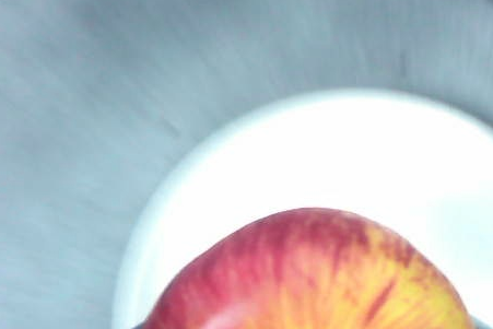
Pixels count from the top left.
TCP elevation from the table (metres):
0.103
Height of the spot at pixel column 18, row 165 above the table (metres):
0.000
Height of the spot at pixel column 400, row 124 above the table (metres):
0.023
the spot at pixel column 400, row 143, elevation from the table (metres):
0.018
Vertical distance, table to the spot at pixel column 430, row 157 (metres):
0.017
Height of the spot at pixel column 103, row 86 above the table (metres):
0.000
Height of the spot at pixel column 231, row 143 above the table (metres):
0.026
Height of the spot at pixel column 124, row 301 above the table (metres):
0.022
